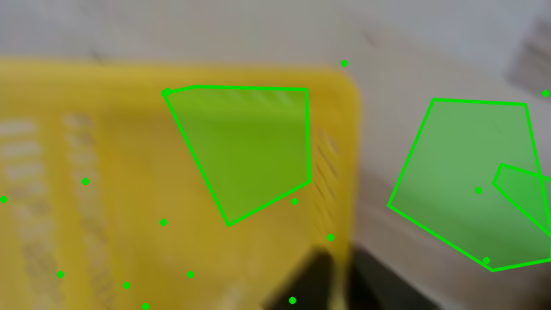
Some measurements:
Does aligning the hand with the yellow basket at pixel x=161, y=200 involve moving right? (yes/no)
no

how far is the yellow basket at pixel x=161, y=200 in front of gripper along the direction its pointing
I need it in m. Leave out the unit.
0.059

